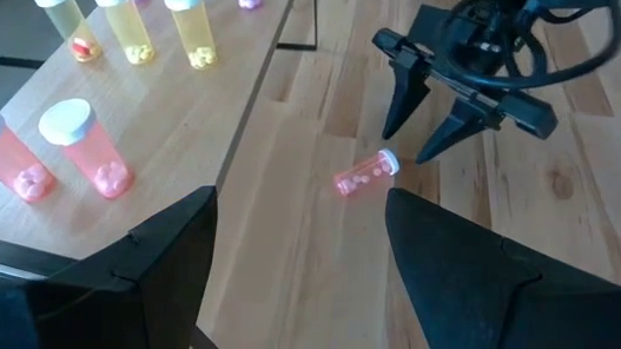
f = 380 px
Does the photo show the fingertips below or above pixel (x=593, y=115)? Below.
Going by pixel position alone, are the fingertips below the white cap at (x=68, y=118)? Yes.
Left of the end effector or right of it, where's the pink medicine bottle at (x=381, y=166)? Right.
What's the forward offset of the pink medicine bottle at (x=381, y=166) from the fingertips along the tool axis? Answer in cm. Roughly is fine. 27 cm.
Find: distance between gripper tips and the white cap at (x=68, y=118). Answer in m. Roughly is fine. 0.14 m.
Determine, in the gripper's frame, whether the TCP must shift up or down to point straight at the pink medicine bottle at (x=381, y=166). Down.
